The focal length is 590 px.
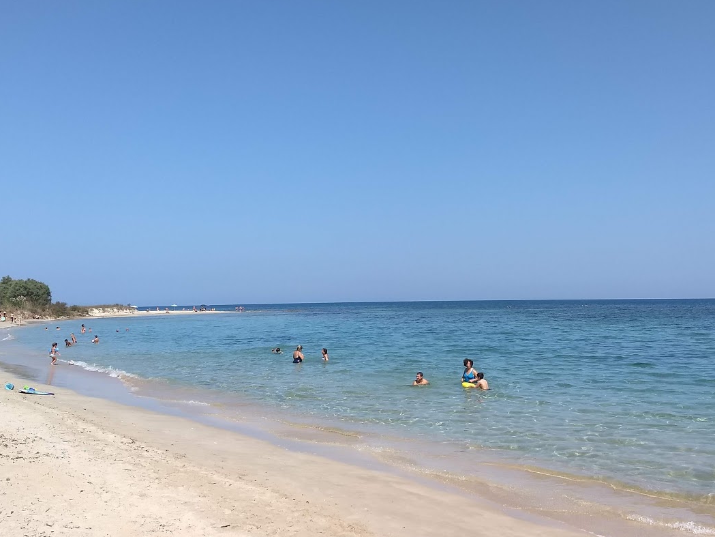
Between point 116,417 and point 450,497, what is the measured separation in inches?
370

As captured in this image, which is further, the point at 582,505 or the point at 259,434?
the point at 259,434

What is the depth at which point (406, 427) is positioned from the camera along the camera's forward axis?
45.8ft

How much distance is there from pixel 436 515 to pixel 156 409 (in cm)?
1098

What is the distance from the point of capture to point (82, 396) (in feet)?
62.0

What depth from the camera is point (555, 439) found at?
12.1m

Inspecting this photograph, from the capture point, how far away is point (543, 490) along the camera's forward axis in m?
9.04

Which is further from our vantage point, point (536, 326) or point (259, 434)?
point (536, 326)

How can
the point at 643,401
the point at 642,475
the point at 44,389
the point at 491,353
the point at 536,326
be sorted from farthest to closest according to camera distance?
the point at 536,326, the point at 491,353, the point at 44,389, the point at 643,401, the point at 642,475

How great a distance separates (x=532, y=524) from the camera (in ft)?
24.8

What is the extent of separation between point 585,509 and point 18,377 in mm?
21835

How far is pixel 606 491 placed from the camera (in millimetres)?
8929

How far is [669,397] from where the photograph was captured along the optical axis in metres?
16.4

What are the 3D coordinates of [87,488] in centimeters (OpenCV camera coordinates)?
(-347, 284, 808)

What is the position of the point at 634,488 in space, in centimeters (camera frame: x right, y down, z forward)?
(428, 340, 900)

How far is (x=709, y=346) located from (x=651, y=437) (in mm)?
23079

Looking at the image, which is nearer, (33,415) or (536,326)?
(33,415)

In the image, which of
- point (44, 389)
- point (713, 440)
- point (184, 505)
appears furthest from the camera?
point (44, 389)

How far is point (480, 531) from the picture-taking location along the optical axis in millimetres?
7241

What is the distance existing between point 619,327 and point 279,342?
2909 cm

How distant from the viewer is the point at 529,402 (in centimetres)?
1647

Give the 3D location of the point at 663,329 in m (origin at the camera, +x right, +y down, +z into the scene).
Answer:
(24.96, 4.97, 46.80)

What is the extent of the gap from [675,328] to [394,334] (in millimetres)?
23246
